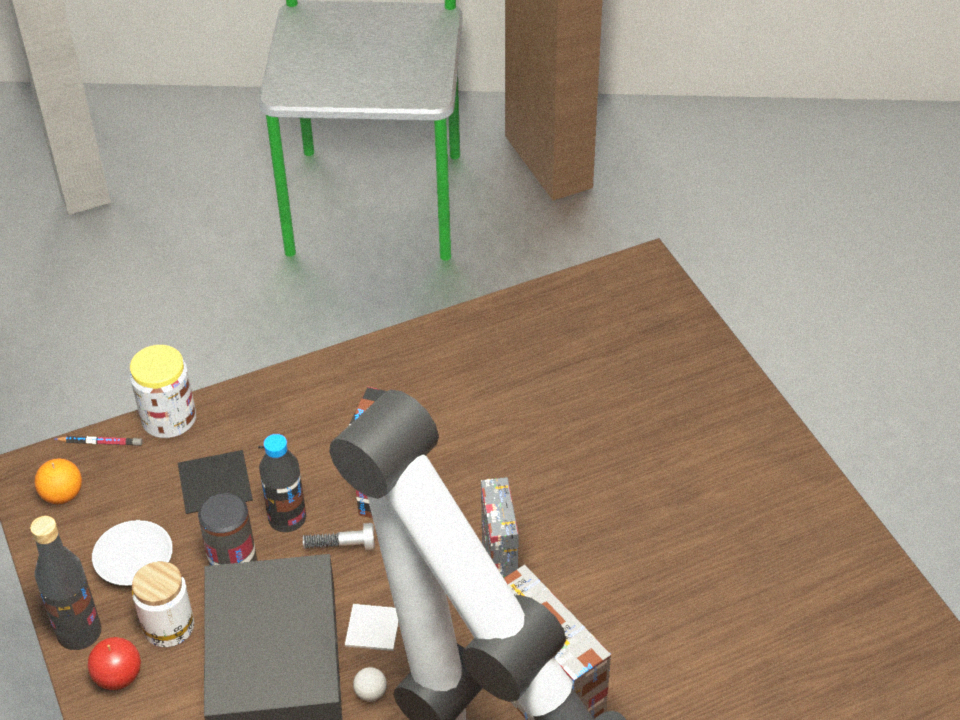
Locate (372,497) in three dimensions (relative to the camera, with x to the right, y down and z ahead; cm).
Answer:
(-10.8, 13.8, 163.7)

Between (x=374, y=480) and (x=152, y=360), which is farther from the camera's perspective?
(x=152, y=360)

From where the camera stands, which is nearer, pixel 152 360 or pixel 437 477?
pixel 437 477

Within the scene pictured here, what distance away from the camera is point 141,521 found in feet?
7.468

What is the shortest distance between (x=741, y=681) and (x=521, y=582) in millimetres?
352

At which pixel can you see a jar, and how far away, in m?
[162, 604], 2.094 m

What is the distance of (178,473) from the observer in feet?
7.763

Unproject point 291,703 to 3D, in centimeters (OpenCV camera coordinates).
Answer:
(-23.4, 42.6, 202.5)

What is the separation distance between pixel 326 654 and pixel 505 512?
0.950 ft

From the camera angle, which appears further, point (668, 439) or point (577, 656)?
point (668, 439)

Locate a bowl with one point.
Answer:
[130,550]

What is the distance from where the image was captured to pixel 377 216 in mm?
4078

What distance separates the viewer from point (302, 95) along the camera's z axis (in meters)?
3.671

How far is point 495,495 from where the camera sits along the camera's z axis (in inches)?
82.74

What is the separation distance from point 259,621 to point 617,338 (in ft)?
2.480

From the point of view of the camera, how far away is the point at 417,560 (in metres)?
1.720

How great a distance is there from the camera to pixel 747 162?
4201mm

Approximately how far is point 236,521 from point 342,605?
0.188 m

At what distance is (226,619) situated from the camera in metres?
2.111
